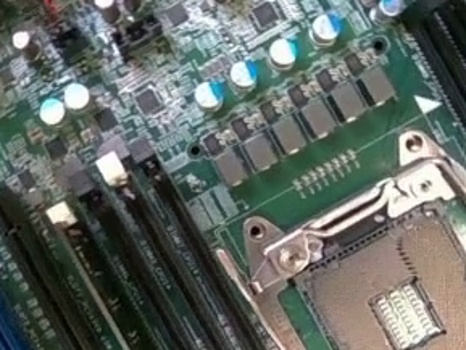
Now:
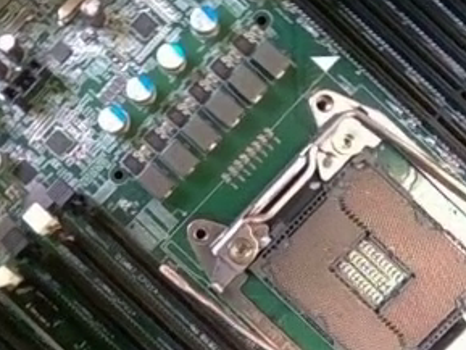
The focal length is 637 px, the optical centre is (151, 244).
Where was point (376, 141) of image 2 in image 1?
[451, 194]
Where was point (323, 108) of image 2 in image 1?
[410, 148]
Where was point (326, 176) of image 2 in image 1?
[393, 213]
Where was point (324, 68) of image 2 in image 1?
[424, 110]
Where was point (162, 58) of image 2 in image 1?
[274, 52]
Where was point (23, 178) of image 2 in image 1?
[102, 124]
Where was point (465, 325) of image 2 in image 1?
out of view
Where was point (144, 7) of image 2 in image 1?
out of view
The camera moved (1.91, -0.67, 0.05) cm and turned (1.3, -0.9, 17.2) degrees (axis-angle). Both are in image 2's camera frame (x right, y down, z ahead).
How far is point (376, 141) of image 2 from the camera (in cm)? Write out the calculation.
Same point in image 1: (451, 194)
Lens distortion: small
Corrected for the turn = (451, 194) rotated by (-1.3, 0.9, -17.2) degrees = (436, 120)
Shift in x = 436 − 376 = 60 px
Pixels from centre = 436 − 151 = 285 px
Depth = (focal length × move right − pixels from centre × move ahead) ÷ shift = (637 × 1.91 − 285 × 0.05) ÷ 60 = (1216.67 − 14.25) ÷ 60 = 1202.42 ÷ 60 = 20.0 cm
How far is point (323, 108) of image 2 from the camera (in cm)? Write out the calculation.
Same point in image 1: (410, 148)
Lens distortion: small
Corrected for the turn = (410, 148) rotated by (-1.3, 0.9, -17.2) degrees = (382, 88)
Shift in x = 382 − 323 = 59 px
Pixels from centre = 382 − 151 = 231 px
Depth = (focal length × move right − pixels from centre × move ahead) ÷ shift = (637 × 1.91 − 231 × 0.05) ÷ 59 = (1216.67 − 11.55) ÷ 59 = 1205.12 ÷ 59 = 20.4 cm
